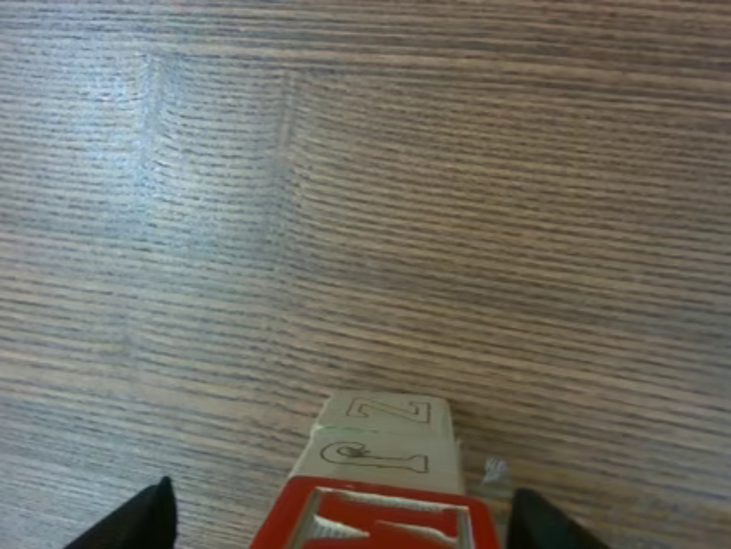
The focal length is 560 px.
Q: What's the left-right separation from the fingertips to the tower @ (373, 492) (centimetres)? Number only. Use signs: + is right.
A: 0.5
Q: Find the depth of the tower @ (373, 492). (in centimetres) Number only.
A: 8.3
Q: on the wrist cam picture how far up or down is the tower @ (373, 492) from where the fingers aim
(in centimetres) Number only. Use signs: + is up.
A: 1.2
